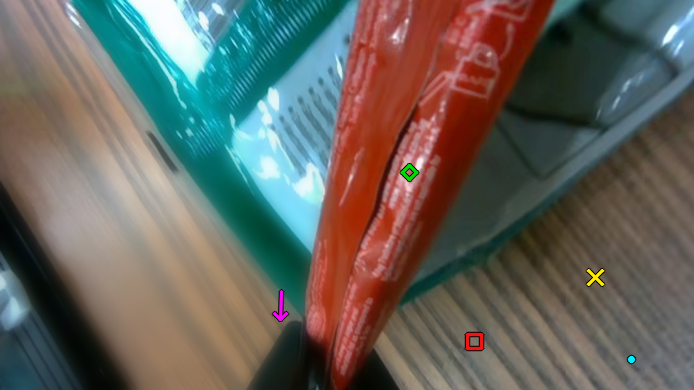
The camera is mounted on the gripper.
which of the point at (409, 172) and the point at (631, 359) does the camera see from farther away The point at (631, 359), I'd say.
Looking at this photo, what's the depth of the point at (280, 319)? Close to 0.144 meters.
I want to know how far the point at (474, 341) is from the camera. 0.110 meters.
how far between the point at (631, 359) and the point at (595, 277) It comes to 0.021 meters.
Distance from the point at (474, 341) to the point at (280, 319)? That's roughly 0.068 meters.
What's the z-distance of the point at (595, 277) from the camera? Around 0.092 meters.
